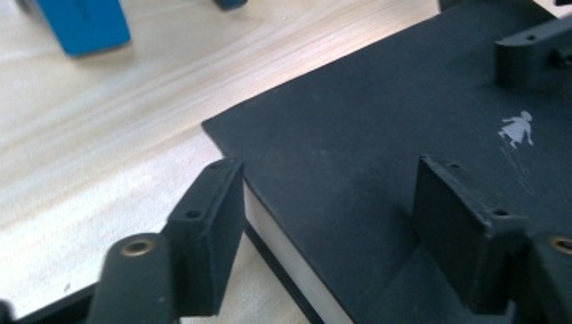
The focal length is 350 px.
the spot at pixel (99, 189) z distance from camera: 13.6 cm
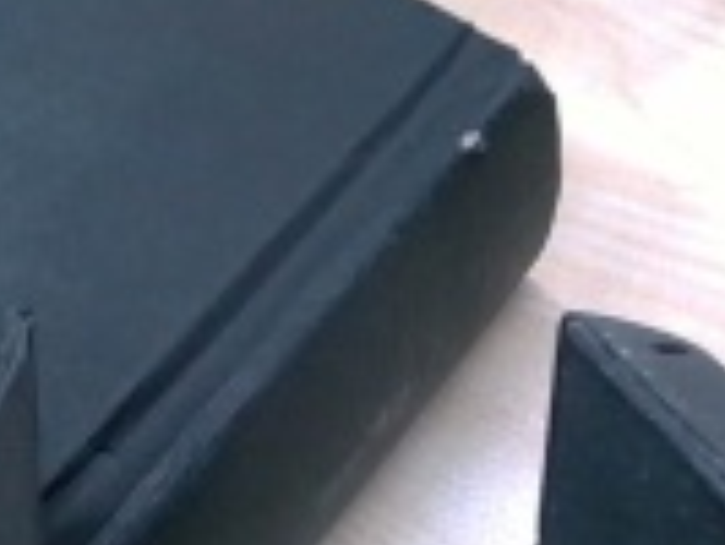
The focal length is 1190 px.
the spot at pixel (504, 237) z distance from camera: 15.5 cm
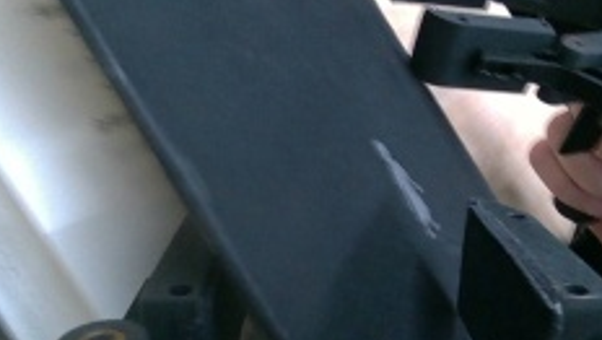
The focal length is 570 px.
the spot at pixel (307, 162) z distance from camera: 9.6 cm
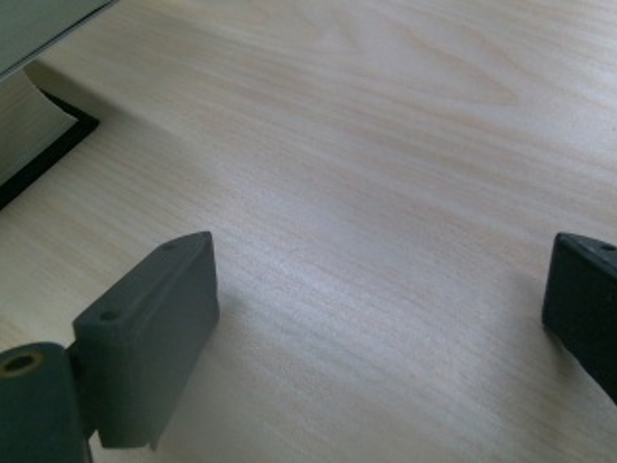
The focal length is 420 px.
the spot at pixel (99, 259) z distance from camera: 11.5 cm
